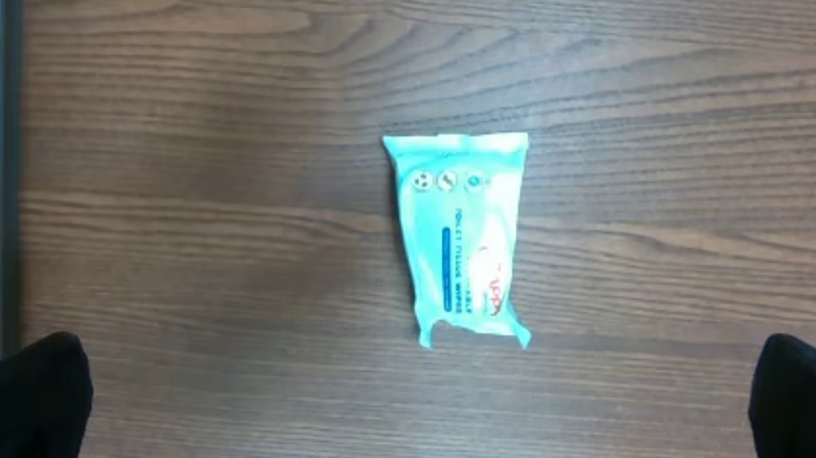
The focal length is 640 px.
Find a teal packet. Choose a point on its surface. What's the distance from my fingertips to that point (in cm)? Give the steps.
Where the fingertips would meet: pixel (404, 371), depth ≈ 9.5 cm
Teal packet: pixel (456, 170), depth ≈ 37.8 cm
Forward = object depth − fingertip depth = 37.8 − 9.5 = 28.3 cm
Right of the fingertips ≈ 2.8 cm
Down from the fingertips ≈ -2.0 cm
Straight-line distance = √(forward² + right² + down²) = √(28.3² + 2.8² + (-2.0)²) = 28.5 cm
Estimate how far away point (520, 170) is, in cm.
38.5
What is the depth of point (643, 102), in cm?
40.9
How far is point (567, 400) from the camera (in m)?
0.405
